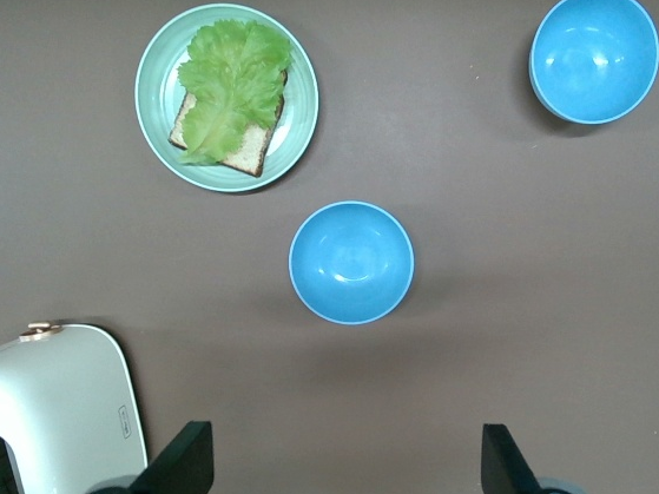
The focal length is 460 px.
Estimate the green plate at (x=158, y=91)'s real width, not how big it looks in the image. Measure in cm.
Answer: About 20.0 cm.
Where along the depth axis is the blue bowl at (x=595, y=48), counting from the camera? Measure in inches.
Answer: Its depth is about 20.0 in.
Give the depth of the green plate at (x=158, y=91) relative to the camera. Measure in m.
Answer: Roughly 0.502 m.
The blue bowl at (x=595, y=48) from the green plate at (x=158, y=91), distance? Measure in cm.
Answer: The distance is about 48.9 cm.
